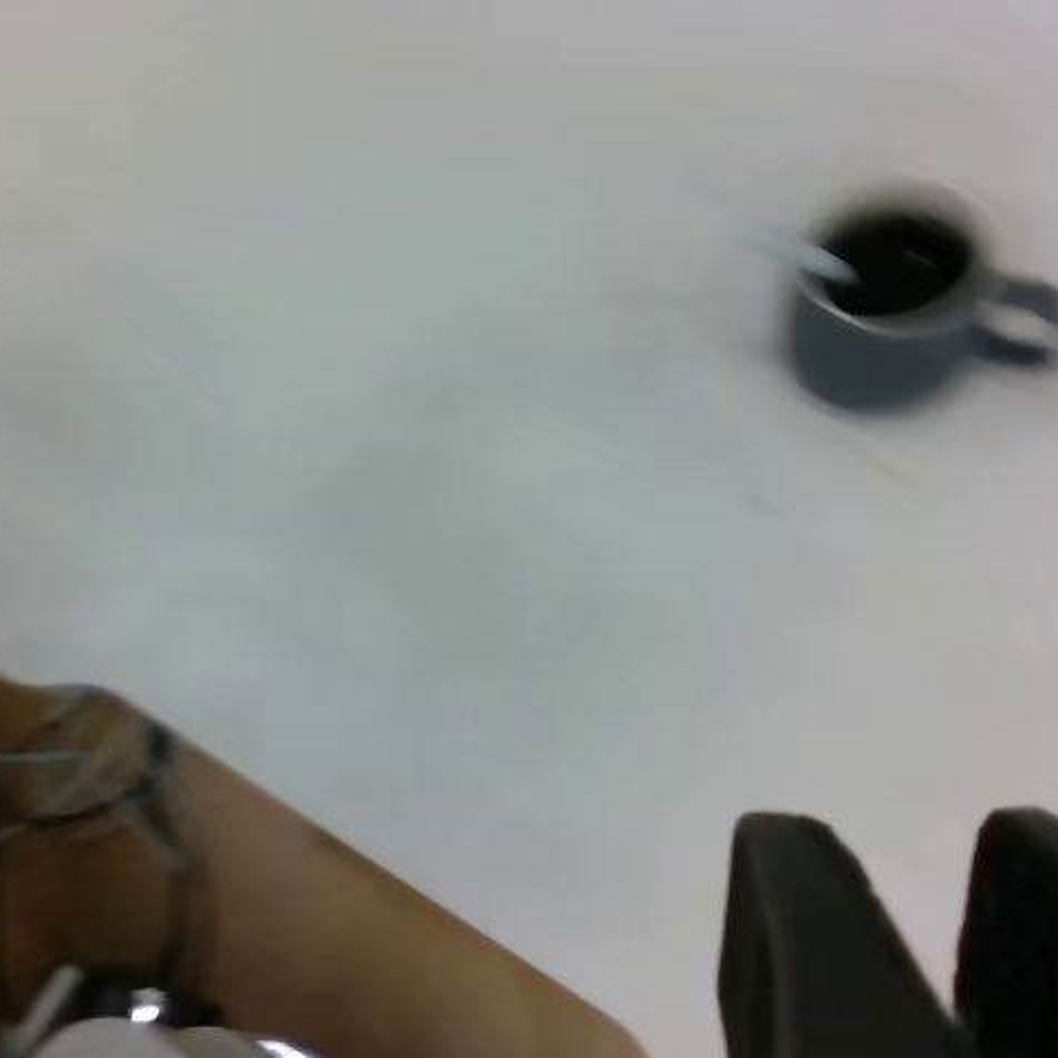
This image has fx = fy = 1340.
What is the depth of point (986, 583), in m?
0.60
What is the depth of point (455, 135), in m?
0.77
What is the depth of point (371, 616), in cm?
67.8
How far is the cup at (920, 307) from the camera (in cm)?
61.3
